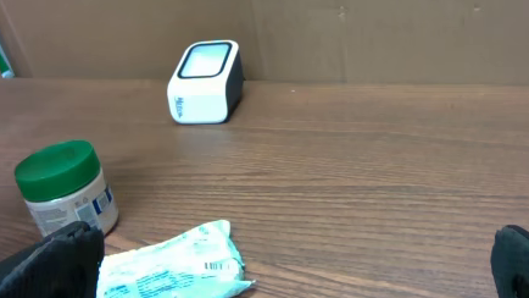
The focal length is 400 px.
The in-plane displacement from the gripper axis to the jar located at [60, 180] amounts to 8 inches left and 5 inches down.
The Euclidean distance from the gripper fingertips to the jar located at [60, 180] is 13 inches.
